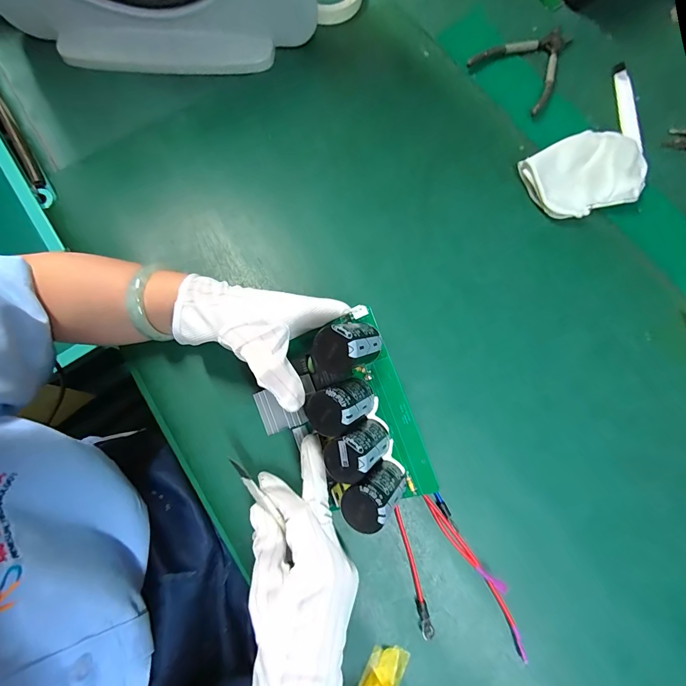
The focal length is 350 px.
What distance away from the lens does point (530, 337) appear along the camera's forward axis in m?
0.36

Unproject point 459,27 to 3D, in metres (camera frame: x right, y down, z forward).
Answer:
(0.156, -0.421, 0.467)

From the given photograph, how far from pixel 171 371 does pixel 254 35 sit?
1.307 ft

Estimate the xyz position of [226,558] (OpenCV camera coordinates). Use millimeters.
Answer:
(-131, 242, 393)

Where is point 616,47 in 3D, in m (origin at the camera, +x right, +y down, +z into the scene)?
(0.355, -0.384, 0.456)

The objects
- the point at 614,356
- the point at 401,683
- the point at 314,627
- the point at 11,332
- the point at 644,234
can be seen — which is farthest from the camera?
the point at 644,234

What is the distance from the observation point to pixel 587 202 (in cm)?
38.7

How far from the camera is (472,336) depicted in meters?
0.36

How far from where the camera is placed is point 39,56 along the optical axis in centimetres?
41.6

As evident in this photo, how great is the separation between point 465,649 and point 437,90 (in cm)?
57.7

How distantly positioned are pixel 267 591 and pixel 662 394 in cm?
39.2

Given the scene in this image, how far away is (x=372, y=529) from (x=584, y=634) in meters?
0.23

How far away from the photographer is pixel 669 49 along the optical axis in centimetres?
45.0

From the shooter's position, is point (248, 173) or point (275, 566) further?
point (248, 173)

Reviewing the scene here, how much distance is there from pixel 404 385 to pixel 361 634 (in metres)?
0.22

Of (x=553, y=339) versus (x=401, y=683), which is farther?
(x=553, y=339)

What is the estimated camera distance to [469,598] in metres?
0.31

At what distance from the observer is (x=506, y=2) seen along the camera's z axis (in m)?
0.46

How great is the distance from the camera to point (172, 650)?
33.6 centimetres

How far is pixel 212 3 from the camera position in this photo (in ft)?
1.25

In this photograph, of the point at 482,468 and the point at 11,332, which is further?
the point at 482,468

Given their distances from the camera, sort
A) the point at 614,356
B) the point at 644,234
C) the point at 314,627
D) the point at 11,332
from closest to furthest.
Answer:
the point at 314,627 → the point at 11,332 → the point at 614,356 → the point at 644,234

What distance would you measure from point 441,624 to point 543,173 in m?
0.46
